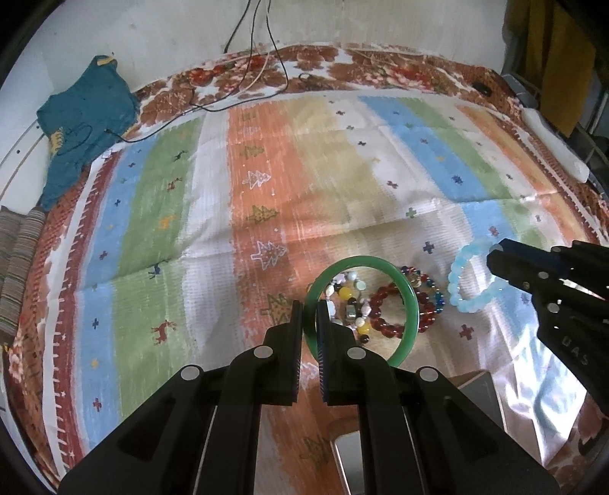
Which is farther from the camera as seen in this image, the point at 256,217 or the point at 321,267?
the point at 256,217

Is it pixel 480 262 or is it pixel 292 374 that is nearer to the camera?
pixel 292 374

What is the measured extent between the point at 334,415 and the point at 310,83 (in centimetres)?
71.1

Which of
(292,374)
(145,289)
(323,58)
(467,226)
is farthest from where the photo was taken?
(323,58)

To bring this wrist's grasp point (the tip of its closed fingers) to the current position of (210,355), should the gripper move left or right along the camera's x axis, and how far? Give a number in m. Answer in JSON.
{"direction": "left", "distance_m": 0.098}

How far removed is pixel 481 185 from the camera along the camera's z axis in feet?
1.092

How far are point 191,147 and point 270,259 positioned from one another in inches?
11.88

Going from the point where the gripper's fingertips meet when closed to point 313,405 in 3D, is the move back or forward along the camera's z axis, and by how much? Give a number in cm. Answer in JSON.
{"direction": "forward", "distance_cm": 5.2}

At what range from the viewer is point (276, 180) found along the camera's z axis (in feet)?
1.074

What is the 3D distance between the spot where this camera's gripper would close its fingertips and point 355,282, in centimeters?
12.9

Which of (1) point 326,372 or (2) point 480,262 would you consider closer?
(1) point 326,372

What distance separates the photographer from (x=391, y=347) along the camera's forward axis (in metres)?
0.213

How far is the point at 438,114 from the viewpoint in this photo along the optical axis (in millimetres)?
474

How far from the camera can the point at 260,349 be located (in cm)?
7.9

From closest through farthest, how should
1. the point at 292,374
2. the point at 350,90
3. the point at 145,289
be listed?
the point at 292,374 < the point at 145,289 < the point at 350,90

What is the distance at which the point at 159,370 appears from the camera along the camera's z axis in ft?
0.622

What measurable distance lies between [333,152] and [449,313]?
0.295m

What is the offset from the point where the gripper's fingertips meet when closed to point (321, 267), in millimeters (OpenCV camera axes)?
(14, -17, 128)

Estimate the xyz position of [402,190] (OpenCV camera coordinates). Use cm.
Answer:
(13.6, -8.9, 31.4)

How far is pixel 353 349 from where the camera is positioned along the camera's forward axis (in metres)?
0.079

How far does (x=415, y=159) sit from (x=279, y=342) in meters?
0.388

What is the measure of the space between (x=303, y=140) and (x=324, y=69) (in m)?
0.410

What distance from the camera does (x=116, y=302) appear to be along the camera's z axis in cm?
22.7

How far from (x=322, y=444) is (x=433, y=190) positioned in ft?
1.180

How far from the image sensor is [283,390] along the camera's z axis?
6.5cm

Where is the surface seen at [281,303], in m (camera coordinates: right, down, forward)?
(-0.028, 0.054, 0.236)

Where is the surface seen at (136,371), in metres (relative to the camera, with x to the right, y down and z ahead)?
(-0.195, 0.136, 0.186)
